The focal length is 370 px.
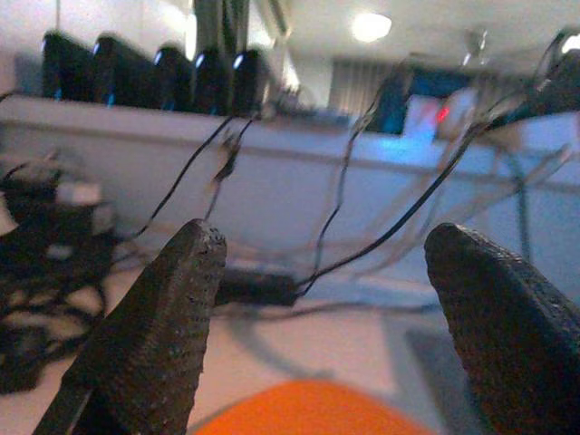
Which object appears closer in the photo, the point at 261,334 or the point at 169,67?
the point at 261,334

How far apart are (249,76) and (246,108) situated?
5.2 cm

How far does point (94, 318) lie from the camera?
380 millimetres

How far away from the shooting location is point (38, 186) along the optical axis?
0.47 metres

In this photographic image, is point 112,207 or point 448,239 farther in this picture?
point 112,207

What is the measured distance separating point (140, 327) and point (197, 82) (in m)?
0.58

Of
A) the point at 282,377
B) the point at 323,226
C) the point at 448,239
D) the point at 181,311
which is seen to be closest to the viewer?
the point at 181,311

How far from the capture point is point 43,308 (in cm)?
39.5

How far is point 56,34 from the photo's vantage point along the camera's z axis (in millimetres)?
564

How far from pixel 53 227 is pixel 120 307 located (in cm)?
46.8

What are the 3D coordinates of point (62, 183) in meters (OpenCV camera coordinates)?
(-0.305, -0.051, 0.481)

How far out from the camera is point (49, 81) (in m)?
0.57

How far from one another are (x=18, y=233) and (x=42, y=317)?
124 millimetres

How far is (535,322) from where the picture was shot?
2.48 inches

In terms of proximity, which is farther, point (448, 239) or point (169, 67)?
point (169, 67)

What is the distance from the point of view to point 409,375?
376mm

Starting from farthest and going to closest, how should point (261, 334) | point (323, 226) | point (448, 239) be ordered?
point (323, 226) → point (261, 334) → point (448, 239)

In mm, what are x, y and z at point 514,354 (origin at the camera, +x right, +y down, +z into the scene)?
(40, 24, 66)

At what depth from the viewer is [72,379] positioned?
2.19 inches

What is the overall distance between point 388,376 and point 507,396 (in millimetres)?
332

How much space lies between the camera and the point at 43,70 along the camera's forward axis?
1.873 feet

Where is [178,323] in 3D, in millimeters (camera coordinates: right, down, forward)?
(-22, 19, 70)

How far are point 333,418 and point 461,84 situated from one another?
0.46m
